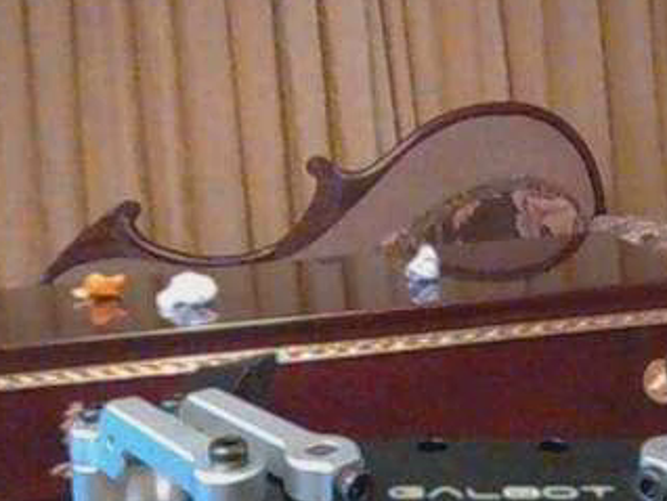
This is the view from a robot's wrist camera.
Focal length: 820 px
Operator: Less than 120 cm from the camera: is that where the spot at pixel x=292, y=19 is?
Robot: No.
